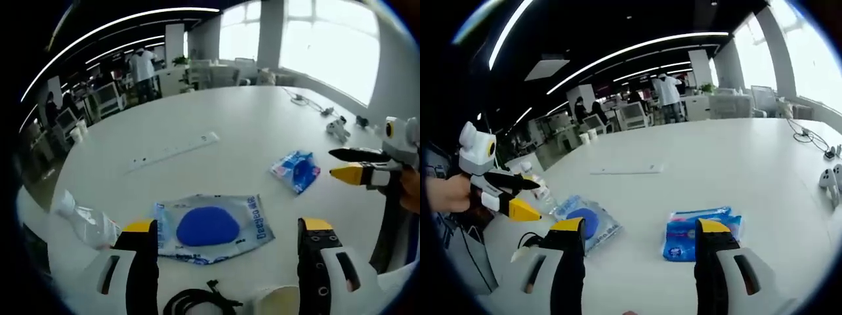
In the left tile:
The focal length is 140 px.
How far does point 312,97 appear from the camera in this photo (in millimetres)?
1033

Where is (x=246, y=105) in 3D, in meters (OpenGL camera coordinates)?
(0.115, 0.286, -0.661)

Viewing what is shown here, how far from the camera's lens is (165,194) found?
0.941ft

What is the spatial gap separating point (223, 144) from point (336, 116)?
3.120ft

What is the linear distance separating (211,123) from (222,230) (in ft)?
1.298

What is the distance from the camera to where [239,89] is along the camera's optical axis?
91.0cm

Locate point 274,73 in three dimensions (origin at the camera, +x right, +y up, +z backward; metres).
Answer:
(0.757, 1.342, -1.687)

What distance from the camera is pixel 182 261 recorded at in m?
0.187

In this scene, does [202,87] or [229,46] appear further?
[229,46]

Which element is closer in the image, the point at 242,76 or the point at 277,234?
the point at 277,234

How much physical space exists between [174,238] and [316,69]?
250.8cm

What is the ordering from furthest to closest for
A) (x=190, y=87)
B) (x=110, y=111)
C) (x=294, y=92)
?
(x=190, y=87)
(x=110, y=111)
(x=294, y=92)

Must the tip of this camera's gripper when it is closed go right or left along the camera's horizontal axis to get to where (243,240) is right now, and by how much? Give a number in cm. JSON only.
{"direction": "right", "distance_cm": 3.8}

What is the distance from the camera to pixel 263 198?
11.26 inches

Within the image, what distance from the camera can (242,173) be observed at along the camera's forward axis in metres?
0.337

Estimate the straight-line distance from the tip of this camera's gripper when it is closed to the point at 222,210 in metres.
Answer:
0.134

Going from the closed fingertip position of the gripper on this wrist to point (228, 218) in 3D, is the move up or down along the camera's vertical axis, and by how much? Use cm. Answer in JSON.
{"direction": "down", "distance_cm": 5.3}

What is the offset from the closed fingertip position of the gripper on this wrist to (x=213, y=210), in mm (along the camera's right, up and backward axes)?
(-16, -41, -126)

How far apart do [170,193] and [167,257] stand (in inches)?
5.61

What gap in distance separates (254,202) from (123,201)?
299mm

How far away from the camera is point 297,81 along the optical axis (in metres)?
1.809

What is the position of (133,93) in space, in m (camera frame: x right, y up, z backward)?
(-1.881, 1.425, -2.172)

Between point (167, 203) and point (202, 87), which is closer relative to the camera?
point (167, 203)

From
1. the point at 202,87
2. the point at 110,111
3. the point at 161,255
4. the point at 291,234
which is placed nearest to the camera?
the point at 161,255

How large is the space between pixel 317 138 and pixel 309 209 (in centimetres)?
36.3

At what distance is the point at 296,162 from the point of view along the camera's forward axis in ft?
1.044

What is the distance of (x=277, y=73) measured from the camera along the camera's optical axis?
5.858 ft
